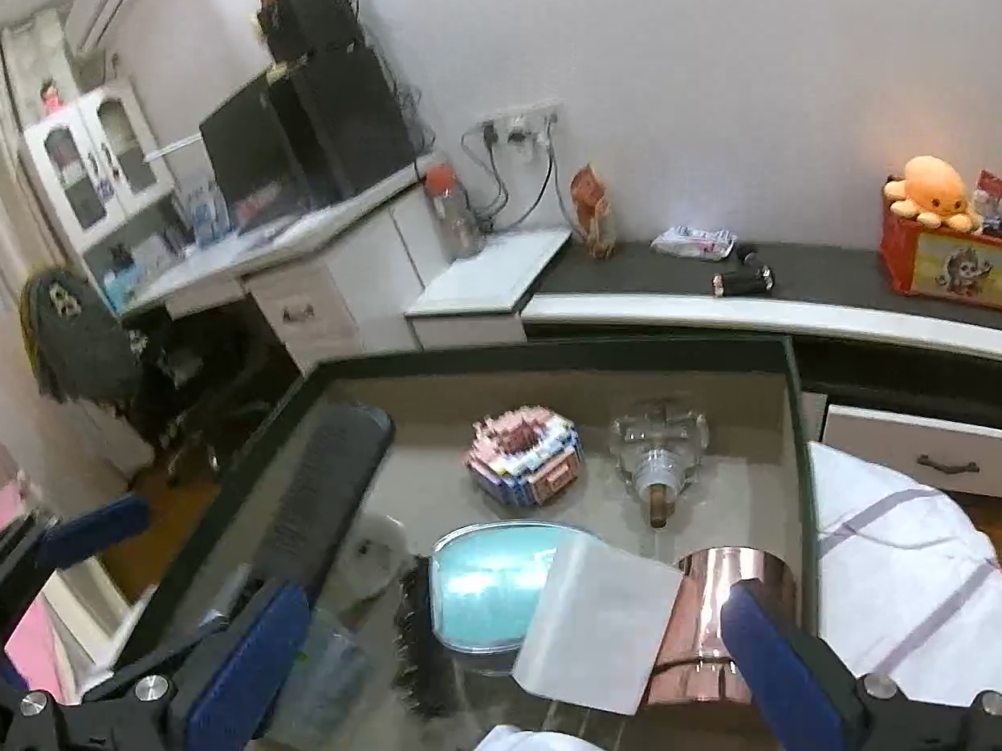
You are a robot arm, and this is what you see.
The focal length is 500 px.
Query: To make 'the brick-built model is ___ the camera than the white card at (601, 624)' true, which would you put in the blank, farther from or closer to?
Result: farther from
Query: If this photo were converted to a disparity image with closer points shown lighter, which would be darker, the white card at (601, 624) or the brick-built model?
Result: the brick-built model
